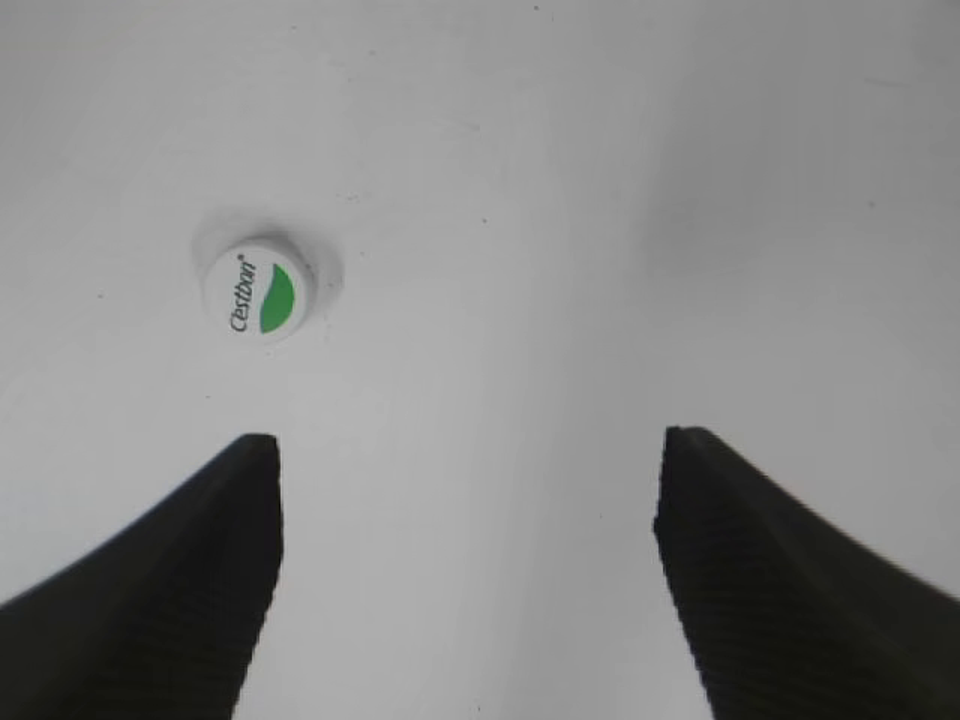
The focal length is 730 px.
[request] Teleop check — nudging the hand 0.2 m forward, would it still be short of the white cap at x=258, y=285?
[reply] No
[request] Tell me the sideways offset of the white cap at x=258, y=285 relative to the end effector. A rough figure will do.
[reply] Left 0.06 m
